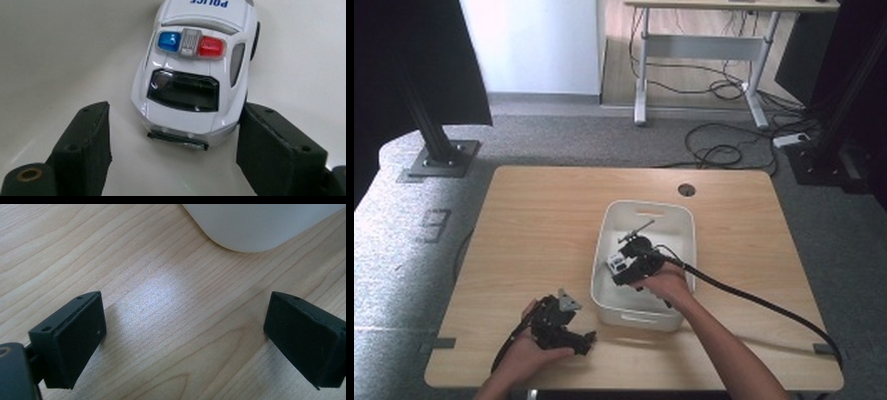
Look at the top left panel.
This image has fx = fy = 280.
Operator: How far away from the viewer does the white toy police car at <194, 62> sit (cm)?
Robot: 9.2 cm
Operator: How far is the white toy police car at <194, 62> from the spot at <242, 100> (cm)?
Robot: 1.9 cm
Operator: Straight-line distance, the spot at <239, 156> to the spot at <281, 76> (cm)?
Robot: 4.3 cm
